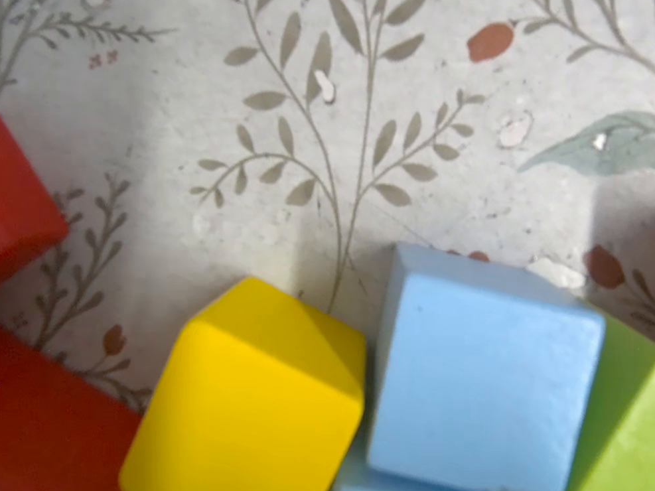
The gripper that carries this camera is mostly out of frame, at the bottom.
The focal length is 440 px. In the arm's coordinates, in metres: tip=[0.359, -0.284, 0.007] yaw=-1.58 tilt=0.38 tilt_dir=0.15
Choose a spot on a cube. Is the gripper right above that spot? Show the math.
Cube: at (479, 376)
Going straight down, the gripper lands at: (369, 471)
Offset right in the image ≈ 0.018 m
Offset up in the image ≈ 0.030 m
Image right, in the arm's axes = (cos(yaw), sin(yaw)) = (cos(-1.58), sin(-1.58)) = (-0.009, -1.000)
Image up, in the arm's axes = (-sin(yaw), cos(yaw)) = (1.000, -0.009)
Move = offset right × image right + offset up × image up = 0.018 × (-0.009, -1.000) + 0.030 × (1.000, -0.009) = (0.030, -0.018) m
New position = tip + move = (0.359, -0.284) + (0.030, -0.018) = (0.389, -0.302) m
Distance to move = √(0.030² + (-0.018)²) = 0.035 m
Lined up (within 0.02 m)? 0.035 ≥ 0.02, so no
